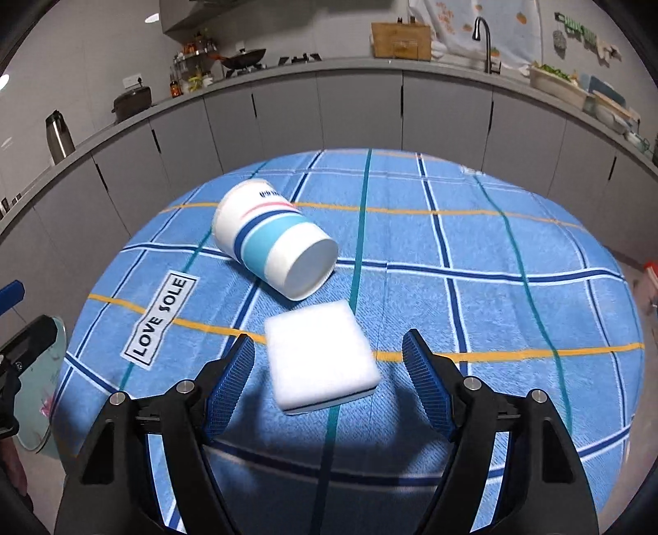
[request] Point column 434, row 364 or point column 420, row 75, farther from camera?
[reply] For point column 434, row 364 versus point column 420, row 75, the deeper object is point column 420, row 75.
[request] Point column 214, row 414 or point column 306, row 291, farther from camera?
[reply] For point column 214, row 414 versus point column 306, row 291, the deeper object is point column 306, row 291.
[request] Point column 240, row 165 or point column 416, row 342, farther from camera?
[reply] For point column 240, row 165 versus point column 416, row 342, the deeper object is point column 240, row 165.
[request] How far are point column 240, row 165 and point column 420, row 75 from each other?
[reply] The estimated distance from point column 420, row 75 to point column 240, row 165 is 126.6 cm.
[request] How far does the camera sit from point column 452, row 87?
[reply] Along the camera's viewing axis, point column 452, row 87 is 81.1 cm out.
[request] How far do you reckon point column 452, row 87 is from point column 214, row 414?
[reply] Straight-line distance, point column 452, row 87 to point column 214, row 414: 128.8 cm.
